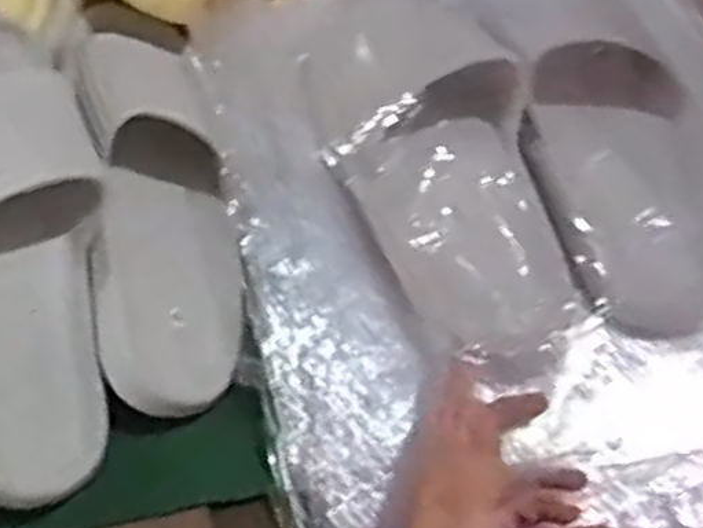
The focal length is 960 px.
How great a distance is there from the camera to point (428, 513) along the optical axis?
1.469ft

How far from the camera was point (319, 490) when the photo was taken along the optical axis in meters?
0.521

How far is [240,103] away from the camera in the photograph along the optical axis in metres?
0.592

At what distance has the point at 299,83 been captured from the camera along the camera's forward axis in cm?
59.4

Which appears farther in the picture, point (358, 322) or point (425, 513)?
point (358, 322)

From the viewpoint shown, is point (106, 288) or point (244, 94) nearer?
point (106, 288)

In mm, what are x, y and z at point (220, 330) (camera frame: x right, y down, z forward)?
(-78, 40, 574)

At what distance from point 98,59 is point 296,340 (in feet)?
0.710

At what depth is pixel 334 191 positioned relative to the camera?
1.907 ft

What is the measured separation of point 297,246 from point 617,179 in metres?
0.183

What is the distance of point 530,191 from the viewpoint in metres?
0.563

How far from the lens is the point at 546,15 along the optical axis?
0.620 metres

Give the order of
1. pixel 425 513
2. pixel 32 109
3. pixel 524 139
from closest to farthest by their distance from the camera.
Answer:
pixel 425 513 < pixel 32 109 < pixel 524 139

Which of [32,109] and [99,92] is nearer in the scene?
[32,109]

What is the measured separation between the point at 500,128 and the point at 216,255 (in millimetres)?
189

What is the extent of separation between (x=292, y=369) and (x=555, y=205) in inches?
7.06

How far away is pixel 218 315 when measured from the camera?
57.9 centimetres

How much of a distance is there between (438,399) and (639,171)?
0.571ft

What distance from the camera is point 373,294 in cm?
56.0

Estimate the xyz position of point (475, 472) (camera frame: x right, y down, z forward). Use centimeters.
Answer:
(5.7, 9.7, 45.6)

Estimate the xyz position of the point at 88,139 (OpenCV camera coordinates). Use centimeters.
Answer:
(-14.8, -7.0, 53.5)

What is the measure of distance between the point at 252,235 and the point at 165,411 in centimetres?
10.9

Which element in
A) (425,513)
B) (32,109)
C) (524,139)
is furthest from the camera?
(524,139)
